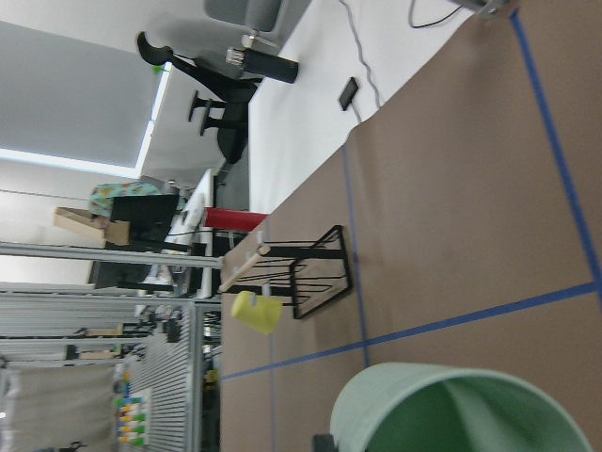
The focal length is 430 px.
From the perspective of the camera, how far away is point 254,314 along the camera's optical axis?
86.2 centimetres

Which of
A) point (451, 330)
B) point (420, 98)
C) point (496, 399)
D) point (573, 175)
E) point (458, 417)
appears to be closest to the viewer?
point (496, 399)

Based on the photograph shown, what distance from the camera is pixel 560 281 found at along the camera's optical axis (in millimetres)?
463

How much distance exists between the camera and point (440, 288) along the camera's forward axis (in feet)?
2.02

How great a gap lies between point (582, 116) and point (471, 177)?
0.15 metres

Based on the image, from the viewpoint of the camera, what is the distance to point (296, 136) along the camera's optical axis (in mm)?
1346

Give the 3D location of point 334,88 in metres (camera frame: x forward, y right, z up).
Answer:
(1.166, 0.089, 0.364)

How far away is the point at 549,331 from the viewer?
1.531 ft

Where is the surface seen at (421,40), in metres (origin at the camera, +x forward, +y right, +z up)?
(0.861, 0.240, 0.364)

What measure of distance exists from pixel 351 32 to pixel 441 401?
1100 millimetres

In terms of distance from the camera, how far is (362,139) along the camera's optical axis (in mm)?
832

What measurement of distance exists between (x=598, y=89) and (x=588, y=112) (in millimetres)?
24

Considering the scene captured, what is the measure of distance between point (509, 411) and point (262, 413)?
104.0cm

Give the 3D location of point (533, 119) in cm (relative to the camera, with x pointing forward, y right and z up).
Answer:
(50.8, 27.3, 12.3)

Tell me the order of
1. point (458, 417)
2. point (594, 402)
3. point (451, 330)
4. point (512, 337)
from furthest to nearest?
point (451, 330)
point (512, 337)
point (594, 402)
point (458, 417)

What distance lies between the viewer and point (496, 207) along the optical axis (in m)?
0.55

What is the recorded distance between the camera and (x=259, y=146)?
162.7 centimetres

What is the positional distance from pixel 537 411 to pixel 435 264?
495 millimetres

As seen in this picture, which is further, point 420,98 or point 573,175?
point 420,98

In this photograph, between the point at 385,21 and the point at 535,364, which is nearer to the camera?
the point at 535,364

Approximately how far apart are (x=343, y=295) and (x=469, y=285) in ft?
0.99

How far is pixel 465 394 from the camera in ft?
0.55

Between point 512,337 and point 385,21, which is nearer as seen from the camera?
point 512,337
